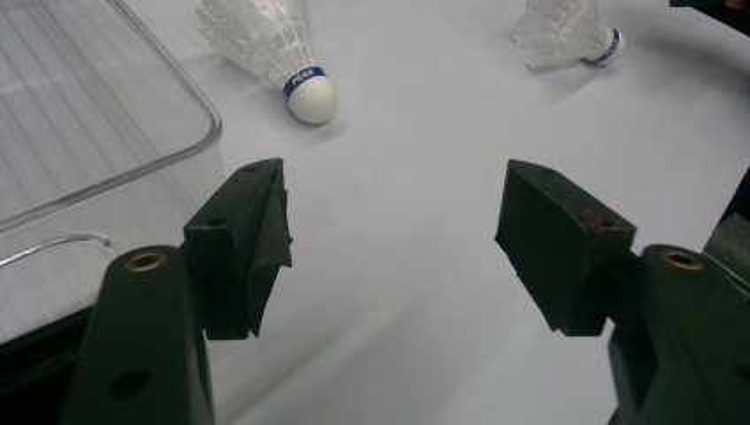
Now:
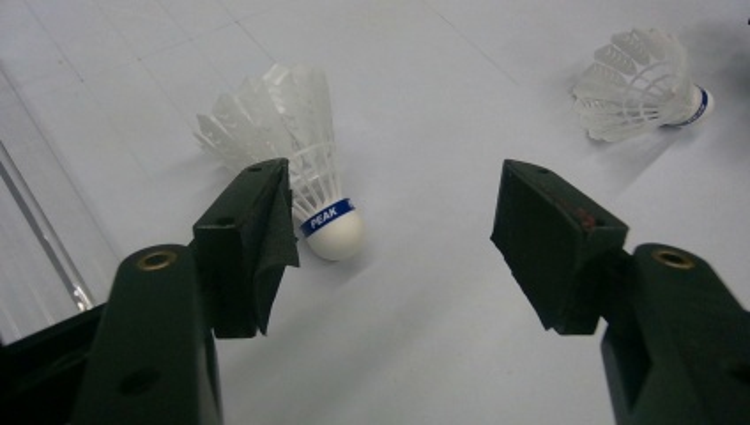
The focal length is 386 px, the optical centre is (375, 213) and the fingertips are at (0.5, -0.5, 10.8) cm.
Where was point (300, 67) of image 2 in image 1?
out of view
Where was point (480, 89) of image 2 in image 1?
[434, 33]
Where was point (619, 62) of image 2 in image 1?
[547, 11]
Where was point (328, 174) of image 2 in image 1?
[304, 46]
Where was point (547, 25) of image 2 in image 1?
out of view
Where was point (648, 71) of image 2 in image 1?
[570, 18]
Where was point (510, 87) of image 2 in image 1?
[460, 33]
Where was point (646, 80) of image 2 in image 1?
[570, 26]
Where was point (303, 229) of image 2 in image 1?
[286, 89]
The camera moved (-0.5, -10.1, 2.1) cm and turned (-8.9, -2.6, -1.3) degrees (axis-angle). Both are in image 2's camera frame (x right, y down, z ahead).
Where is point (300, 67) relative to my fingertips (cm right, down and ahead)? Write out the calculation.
In image 1: out of view, so can't triangulate
Estimated depth ≈ 16.0 cm
Right of the camera = (x - centre x) * depth / focal length = (300 - 375) * 16.0 / 386 = -3.1 cm
Down from the camera = (y - centre y) * depth / focal length = (67 - 213) * 16.0 / 386 = -6.1 cm
Offset = (right, down, depth) - fingertips = (-3.1, -6.1, 16.0) - (0.5, -0.5, 10.8) = (-3.6, -5.6, 5.2) cm
Would closing now pinch that exact spot? no
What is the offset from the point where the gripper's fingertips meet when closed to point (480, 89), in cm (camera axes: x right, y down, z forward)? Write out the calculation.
In image 1: (434, 33)
Lens distortion: small
Without the rotation = (434, 33) rotated by (8.9, 2.6, 1.3) degrees = (464, -47)
Disparity in y = -47 - 89 = -136 px
Pixels from centre = -47 - 213 = -260 px
Depth = (focal length * move down - pixels from centre * move ahead) / disparity = (386 * (-10.1) - (-260) * 2.1) / (-136) = (-3898.6 - (-546)) / (-136) = -3352.6 / (-136) = 24.7 cm
Right of the camera = (x - centre x) * depth / focal length = (480 - 375) * 24.7 / 386 = 6.7 cm
Down from the camera = (y - centre y) * depth / focal length = (89 - 213) * 24.7 / 386 = -7.9 cm
Offset = (right, down, depth) - fingertips = (6.7, -7.9, 24.7) - (0.5, -0.5, 10.8) = (6.2, -7.4, 13.9) cm
Would closing now pinch that exact spot? no
